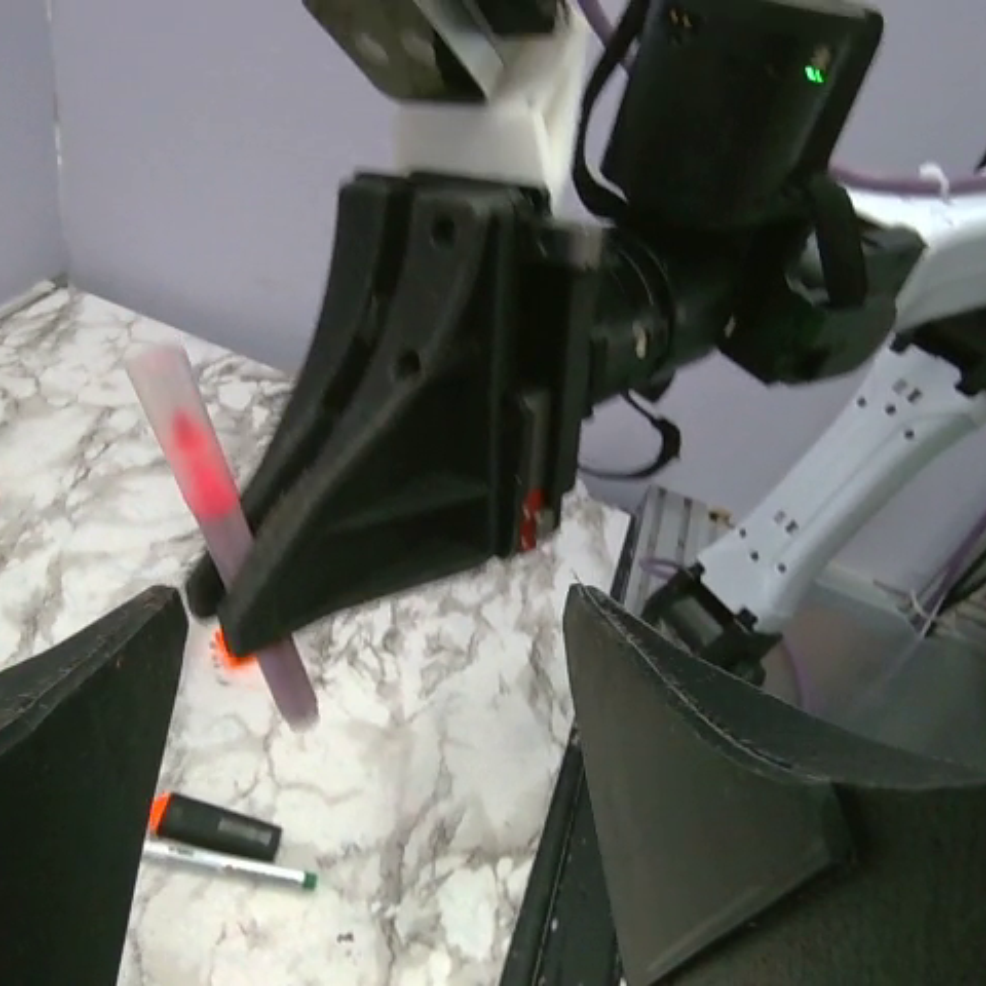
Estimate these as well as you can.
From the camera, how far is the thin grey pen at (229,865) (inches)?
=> about 18.9 in
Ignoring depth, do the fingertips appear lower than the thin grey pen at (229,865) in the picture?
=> no
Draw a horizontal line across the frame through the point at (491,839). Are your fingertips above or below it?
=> above
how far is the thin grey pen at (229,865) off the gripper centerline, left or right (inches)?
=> 4.0 in left
